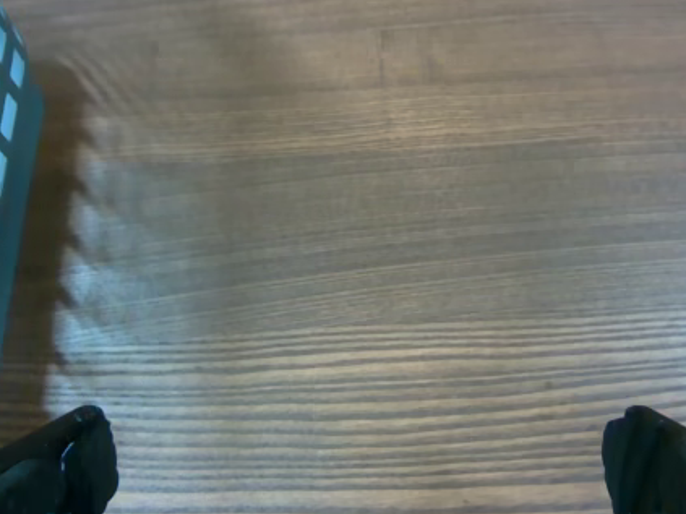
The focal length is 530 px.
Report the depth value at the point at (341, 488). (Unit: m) 0.30m
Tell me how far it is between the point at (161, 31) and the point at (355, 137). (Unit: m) 0.17m
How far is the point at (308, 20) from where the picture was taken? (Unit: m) 0.39m
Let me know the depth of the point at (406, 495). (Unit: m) 0.30m
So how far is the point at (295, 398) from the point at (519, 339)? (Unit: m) 0.14m
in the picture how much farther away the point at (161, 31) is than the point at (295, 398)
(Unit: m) 0.08m
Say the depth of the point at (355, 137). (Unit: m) 0.36m
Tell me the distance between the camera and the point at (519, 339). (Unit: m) 0.32m
